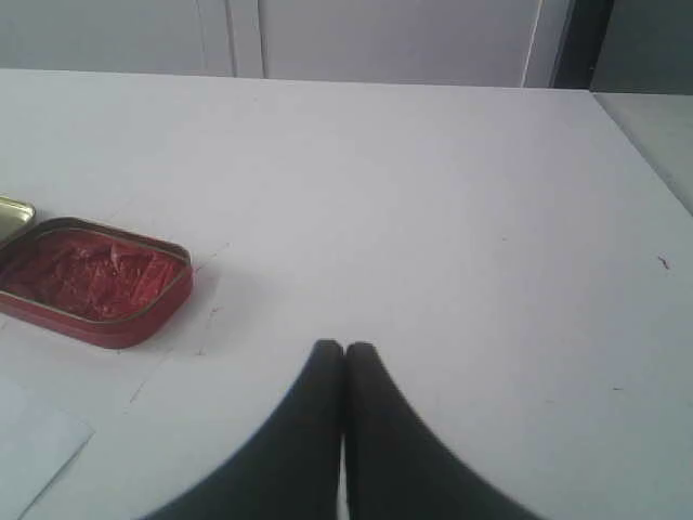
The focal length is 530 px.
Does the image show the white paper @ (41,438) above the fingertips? no
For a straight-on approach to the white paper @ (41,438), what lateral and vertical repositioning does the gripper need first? 15.9 cm to the left, 12.8 cm down
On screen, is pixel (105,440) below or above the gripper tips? below
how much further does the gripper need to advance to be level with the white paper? 13.0 cm
